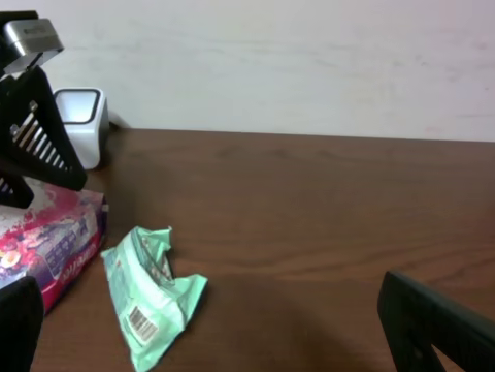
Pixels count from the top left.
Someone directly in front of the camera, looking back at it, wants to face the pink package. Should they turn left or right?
Right.
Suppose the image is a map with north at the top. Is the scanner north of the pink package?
Yes.
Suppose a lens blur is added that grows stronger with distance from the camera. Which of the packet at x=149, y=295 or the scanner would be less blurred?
The packet.
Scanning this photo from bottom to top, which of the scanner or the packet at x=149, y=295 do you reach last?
The scanner.
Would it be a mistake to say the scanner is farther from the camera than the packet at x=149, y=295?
No.
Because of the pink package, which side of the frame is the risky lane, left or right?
Left.
